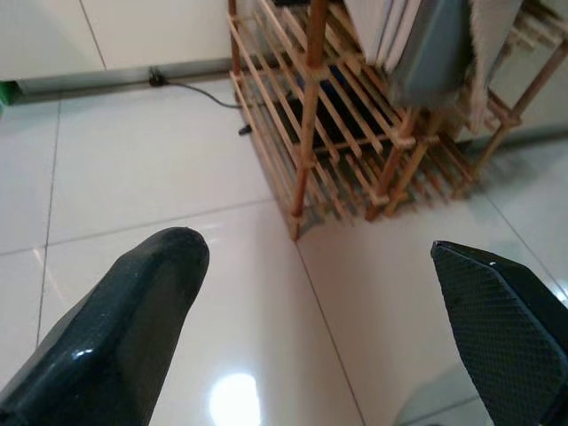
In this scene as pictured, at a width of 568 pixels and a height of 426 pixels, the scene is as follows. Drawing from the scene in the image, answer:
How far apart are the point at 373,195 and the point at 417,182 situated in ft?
0.596

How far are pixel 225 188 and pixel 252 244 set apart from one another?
0.526 ft

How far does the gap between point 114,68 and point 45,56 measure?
0.166 m

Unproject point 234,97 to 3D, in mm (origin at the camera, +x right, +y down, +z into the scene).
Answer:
(-158, -345, 1082)

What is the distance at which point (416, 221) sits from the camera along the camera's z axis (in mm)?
867

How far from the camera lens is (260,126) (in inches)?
39.02

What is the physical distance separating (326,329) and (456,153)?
0.556m

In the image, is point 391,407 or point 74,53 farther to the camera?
point 74,53

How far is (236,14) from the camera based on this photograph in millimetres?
982

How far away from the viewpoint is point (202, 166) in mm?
906

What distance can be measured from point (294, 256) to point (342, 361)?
237mm

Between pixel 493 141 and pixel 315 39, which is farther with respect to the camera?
pixel 493 141

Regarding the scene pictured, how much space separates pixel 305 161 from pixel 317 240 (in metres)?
0.232

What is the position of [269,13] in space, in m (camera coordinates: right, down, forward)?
(-0.032, -0.352, 0.638)

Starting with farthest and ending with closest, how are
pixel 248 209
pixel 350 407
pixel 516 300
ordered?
pixel 248 209, pixel 350 407, pixel 516 300

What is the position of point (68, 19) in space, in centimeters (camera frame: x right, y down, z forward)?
(-54.4, -48.0, 89.5)

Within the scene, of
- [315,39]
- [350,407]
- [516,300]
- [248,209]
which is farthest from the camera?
[248,209]

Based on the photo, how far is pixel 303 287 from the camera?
76.8cm

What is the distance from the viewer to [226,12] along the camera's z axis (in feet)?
3.241

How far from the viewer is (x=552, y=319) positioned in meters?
0.063

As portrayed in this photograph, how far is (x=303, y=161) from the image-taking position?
667mm

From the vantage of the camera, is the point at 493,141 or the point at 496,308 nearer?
the point at 496,308

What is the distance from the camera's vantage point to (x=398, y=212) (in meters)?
0.879
